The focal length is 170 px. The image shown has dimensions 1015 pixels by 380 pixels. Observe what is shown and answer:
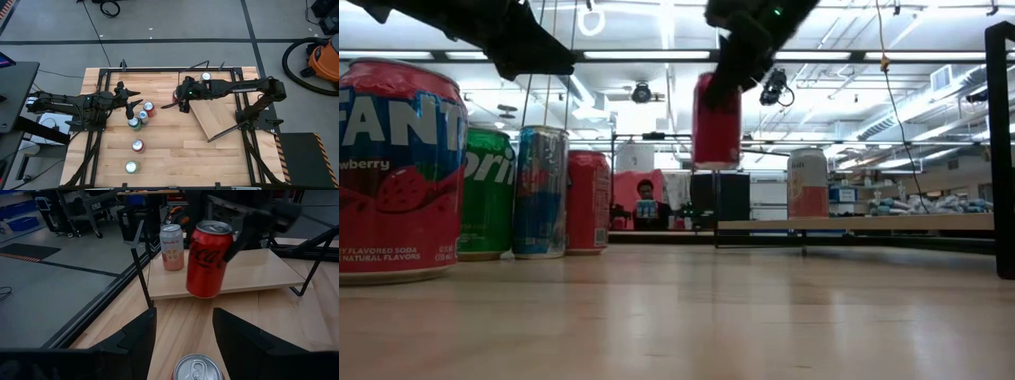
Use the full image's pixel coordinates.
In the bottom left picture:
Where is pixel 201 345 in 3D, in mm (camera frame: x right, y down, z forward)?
(65, 124, 360)

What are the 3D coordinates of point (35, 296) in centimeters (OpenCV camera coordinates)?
(-166.0, 12.1, 208.0)

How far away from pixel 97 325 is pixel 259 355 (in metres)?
0.44

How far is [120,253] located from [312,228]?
3.15 m

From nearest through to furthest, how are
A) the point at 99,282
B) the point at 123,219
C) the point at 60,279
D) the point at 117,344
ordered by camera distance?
the point at 117,344, the point at 99,282, the point at 60,279, the point at 123,219

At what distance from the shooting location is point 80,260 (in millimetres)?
2784

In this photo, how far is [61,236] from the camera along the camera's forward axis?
378.8 cm

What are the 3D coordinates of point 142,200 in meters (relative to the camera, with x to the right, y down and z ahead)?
(-0.490, -1.494, 2.945)

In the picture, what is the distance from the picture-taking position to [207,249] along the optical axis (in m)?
0.26

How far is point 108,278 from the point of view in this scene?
226.9cm

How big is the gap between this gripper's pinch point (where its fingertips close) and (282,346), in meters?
0.06

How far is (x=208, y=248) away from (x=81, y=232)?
4.22 metres

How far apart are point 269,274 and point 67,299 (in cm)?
212.1

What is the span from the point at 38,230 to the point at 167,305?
5.32 meters

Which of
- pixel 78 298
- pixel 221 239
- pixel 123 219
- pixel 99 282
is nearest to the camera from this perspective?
pixel 221 239

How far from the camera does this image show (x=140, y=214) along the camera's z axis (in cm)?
282.9

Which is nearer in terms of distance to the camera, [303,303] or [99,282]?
[303,303]

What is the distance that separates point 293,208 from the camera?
21.2cm

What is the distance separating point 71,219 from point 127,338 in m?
4.12

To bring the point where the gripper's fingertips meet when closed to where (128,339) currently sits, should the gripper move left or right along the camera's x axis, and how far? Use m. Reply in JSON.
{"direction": "left", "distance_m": 0.026}

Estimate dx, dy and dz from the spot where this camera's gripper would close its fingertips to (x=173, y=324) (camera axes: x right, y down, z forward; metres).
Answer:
(-0.002, 0.073, 0.303)

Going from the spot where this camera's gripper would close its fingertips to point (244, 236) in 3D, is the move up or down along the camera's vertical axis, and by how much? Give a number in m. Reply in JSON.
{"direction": "up", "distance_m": 0.090}

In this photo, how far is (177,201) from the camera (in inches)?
130.42

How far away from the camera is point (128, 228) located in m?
3.08

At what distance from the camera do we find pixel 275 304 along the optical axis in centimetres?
43.4

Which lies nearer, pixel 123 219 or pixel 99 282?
pixel 99 282

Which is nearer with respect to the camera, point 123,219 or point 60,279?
point 60,279
